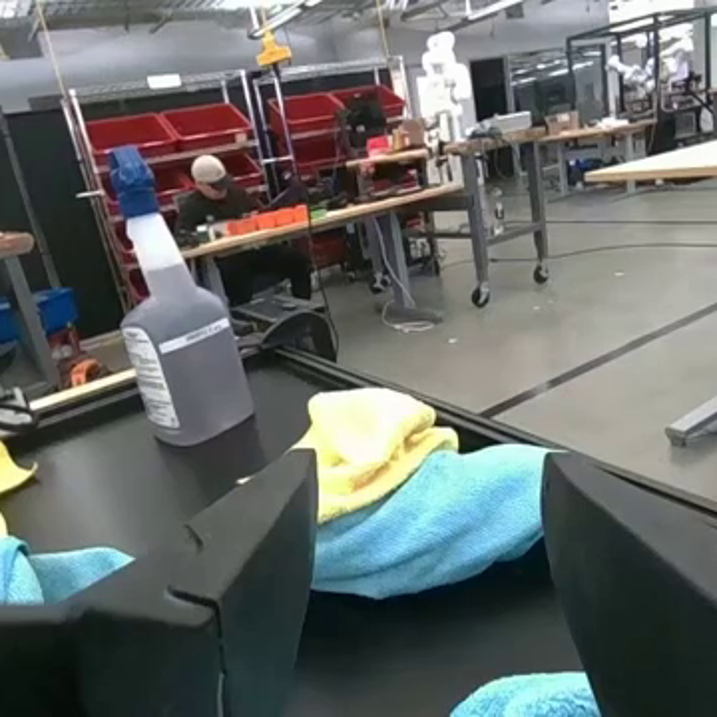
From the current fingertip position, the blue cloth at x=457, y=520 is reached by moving 3.3 centimeters right, 14.3 centimeters down and 19.6 centimeters forward.
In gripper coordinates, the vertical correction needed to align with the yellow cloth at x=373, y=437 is 11.7 centimeters down.
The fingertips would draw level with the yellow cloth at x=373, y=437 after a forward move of 24.4 centimeters.
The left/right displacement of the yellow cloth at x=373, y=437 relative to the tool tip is 1.2 centimeters left.
